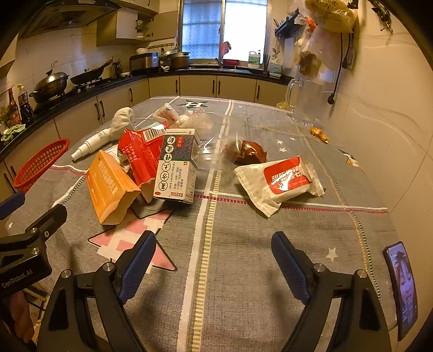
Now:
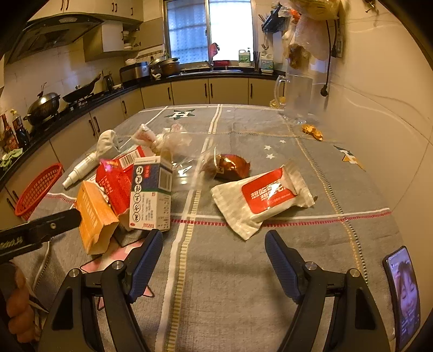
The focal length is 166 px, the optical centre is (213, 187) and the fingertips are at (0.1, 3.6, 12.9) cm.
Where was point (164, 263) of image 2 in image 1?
[188, 236]
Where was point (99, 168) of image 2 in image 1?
[122, 137]
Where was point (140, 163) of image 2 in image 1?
[172, 134]
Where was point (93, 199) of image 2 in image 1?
[112, 167]
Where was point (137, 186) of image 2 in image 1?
[168, 155]
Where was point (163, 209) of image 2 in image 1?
[191, 181]
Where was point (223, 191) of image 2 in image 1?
[246, 172]
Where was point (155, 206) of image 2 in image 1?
[186, 175]
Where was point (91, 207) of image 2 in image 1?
[110, 175]
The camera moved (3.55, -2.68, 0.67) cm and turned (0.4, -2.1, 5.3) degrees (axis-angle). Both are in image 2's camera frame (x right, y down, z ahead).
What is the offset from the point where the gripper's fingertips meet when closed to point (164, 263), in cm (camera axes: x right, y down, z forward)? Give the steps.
Match in image 1: (188, 236)
Lens distortion: too large to triangulate
Estimated depth ≈ 15.0 cm
Right of the camera ≈ -5.0 cm
Down from the camera ≈ 7.8 cm
From the fingertips = (right, down, depth) - fingertips = (-5.0, 7.8, 15.0) - (0.1, 3.6, 12.9) = (-5.1, 4.2, 2.1) cm
If I closed now, would that point be between the fingertips? no
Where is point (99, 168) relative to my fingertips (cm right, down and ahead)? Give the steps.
Match in image 1: (122, 137)
Lens distortion: too large to triangulate
Estimated depth ≈ 17.2 cm
Right of the camera ≈ -14.4 cm
Down from the camera ≈ -2.3 cm
From the fingertips = (right, down, depth) - fingertips = (-14.4, -2.3, 17.2) - (0.1, 3.6, 12.9) = (-14.5, -5.9, 4.3) cm
If I closed now, would that point be between the fingertips? no
